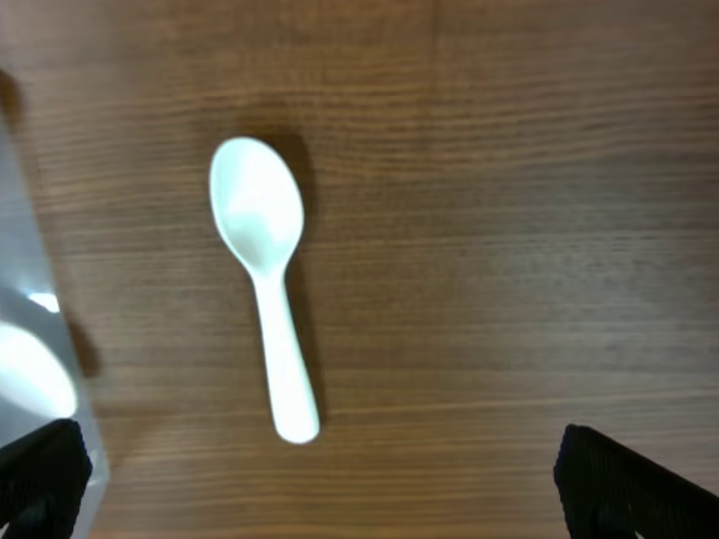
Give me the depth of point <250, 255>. 0.183 metres
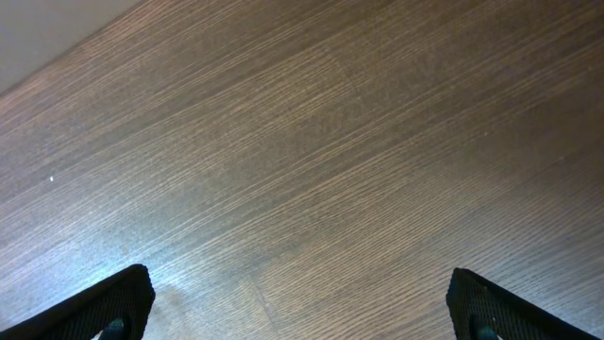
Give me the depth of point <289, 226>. 0.279 metres
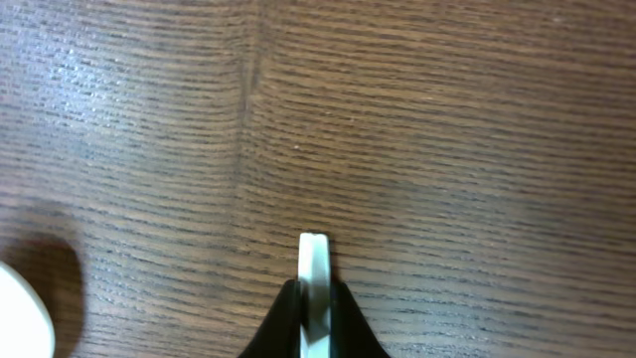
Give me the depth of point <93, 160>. 0.091 metres
